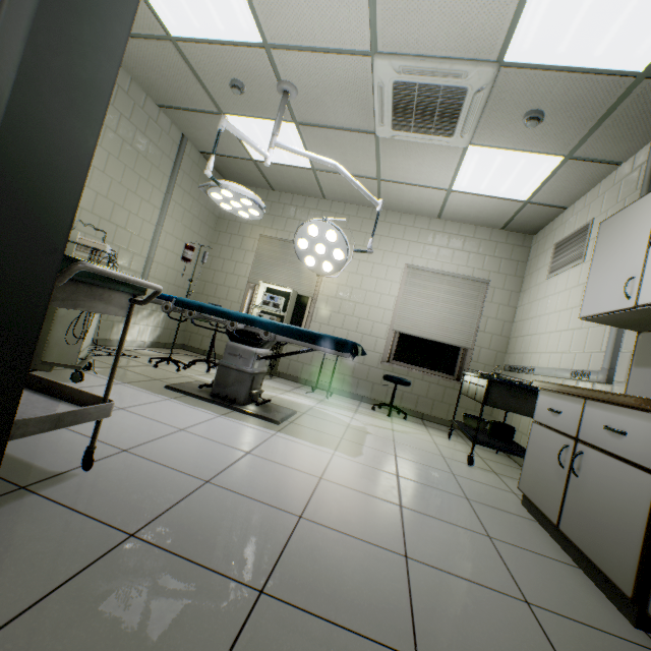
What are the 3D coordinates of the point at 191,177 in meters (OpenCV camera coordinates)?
(-2.18, -2.42, 5.31)

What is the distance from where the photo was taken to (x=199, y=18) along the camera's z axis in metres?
2.86

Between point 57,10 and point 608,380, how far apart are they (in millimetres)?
3692

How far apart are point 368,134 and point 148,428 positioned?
375cm

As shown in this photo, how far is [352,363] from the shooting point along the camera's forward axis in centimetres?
554

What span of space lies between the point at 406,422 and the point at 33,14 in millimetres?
4760

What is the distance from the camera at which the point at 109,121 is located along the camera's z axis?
12.4 ft

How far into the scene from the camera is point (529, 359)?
425 cm

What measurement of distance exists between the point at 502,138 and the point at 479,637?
393 centimetres

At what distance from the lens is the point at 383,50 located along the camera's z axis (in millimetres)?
2705

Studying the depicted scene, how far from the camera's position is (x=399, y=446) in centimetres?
327

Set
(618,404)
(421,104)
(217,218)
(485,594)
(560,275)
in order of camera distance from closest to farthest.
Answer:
(485,594), (618,404), (421,104), (560,275), (217,218)

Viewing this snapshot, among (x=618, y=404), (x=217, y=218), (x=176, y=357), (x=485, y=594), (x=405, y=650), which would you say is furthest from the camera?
(x=217, y=218)

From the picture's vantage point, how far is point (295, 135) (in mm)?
4195

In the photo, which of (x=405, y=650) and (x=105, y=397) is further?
(x=105, y=397)

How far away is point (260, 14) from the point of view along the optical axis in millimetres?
2674

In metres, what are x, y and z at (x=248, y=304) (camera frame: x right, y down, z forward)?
(-1.43, -0.39, 6.07)

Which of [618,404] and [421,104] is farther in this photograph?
[421,104]

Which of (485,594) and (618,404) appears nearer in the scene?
(485,594)

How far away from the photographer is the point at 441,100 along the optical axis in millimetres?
2965

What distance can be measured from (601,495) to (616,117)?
305 cm

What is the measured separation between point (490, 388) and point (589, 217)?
2295mm

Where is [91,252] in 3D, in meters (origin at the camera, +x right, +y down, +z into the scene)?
(-1.81, -0.56, 2.51)
